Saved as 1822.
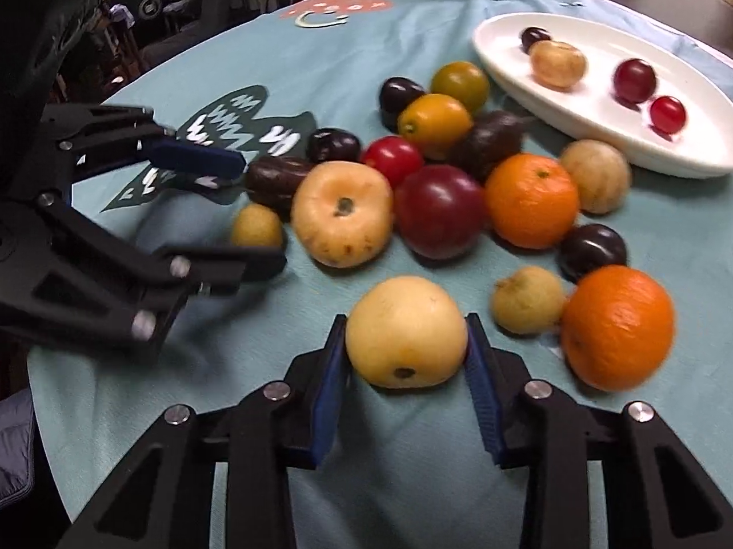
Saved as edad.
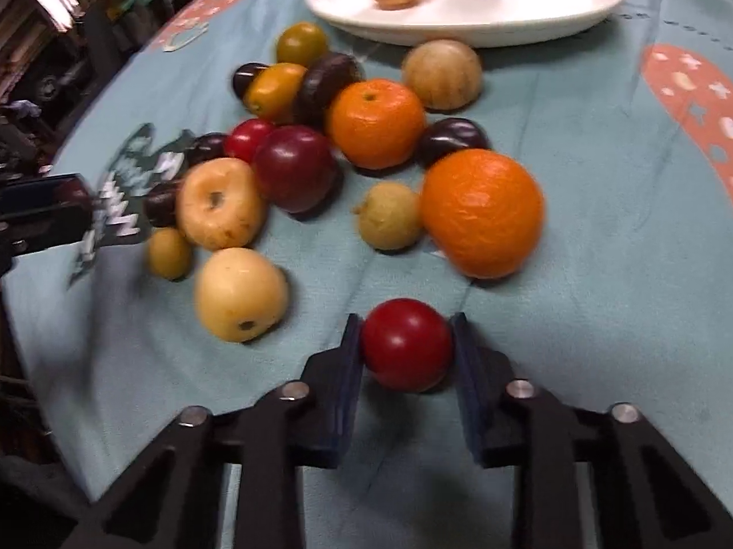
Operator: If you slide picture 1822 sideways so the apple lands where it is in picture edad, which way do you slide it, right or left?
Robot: Left.
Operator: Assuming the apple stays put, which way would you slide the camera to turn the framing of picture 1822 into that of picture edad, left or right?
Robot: Right.
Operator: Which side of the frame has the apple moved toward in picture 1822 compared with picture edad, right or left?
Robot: Right.
